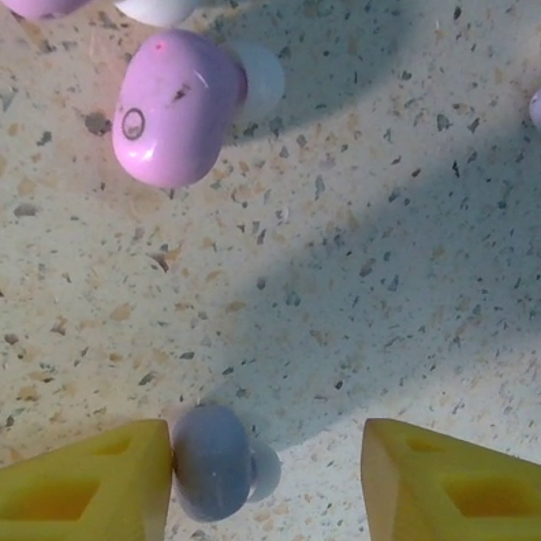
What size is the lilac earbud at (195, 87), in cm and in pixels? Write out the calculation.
Actual span ≈ 2.5 cm
Endpoints: (120, 162), (242, 42)
Apparent span = √((242 - 120)² + (162 - 42)²) = 171 px
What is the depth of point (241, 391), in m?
0.11
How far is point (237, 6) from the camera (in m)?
0.08
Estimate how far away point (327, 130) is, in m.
0.10
